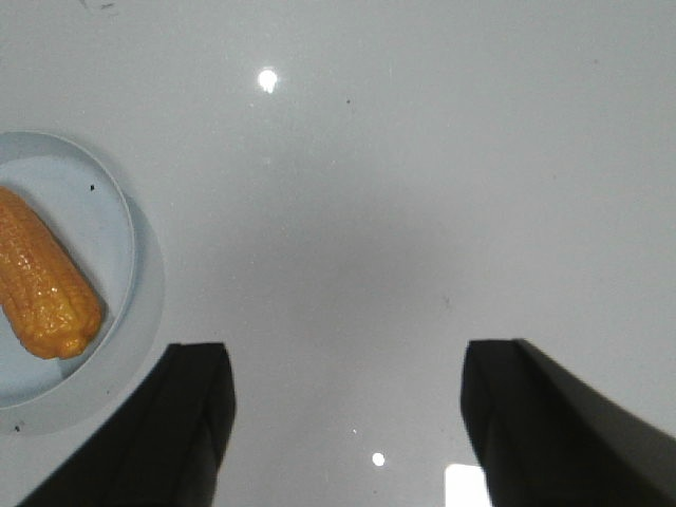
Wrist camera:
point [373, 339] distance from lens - 32.6 cm
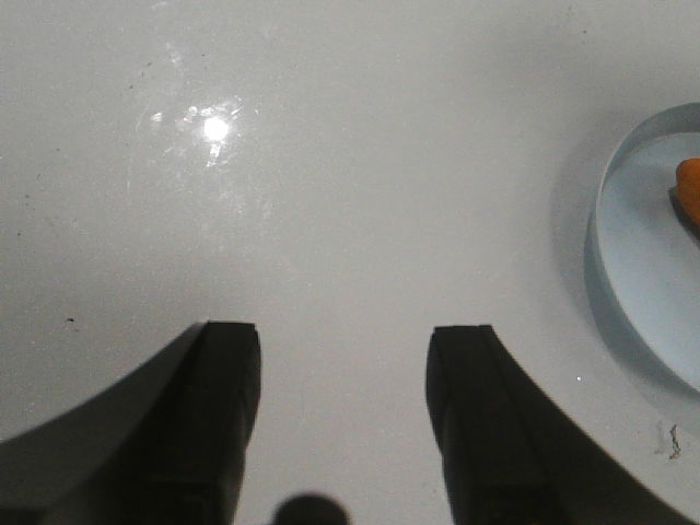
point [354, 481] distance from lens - 25.6 cm
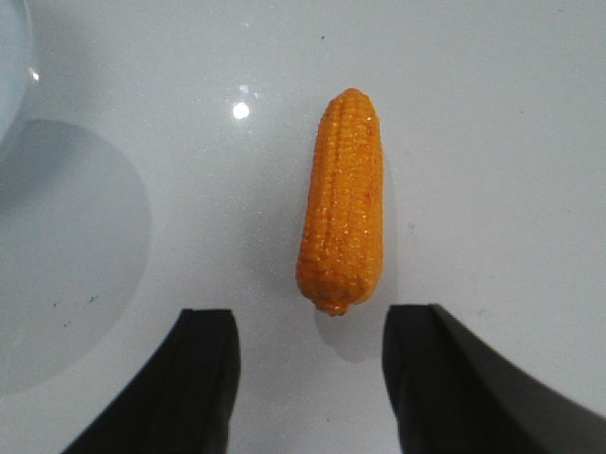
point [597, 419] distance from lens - 7.1 cm
